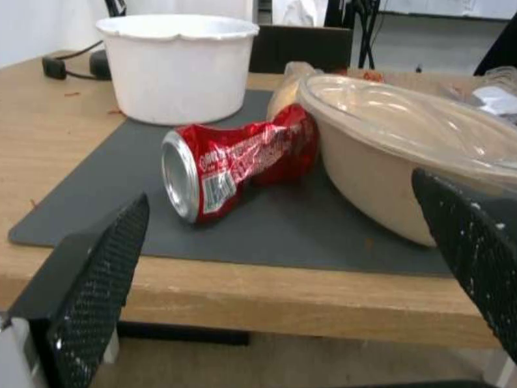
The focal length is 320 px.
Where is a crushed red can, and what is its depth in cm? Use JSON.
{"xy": [209, 164], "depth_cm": 23.7}
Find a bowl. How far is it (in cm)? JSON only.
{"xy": [179, 66], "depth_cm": 38.1}
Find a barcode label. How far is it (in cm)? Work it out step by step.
Location: (218, 187)
Edges: (203, 197), (235, 186)
Span in pixels = √((235 − 203)² + (197 − 186)²) = 34 px
Physical span ≈ 2.7 cm
Depth = focal length × physical span / span in pixels = 320 × 2.7 / 34 = 25.4 cm
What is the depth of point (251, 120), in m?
0.451
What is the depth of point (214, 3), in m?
0.733
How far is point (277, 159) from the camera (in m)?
0.276
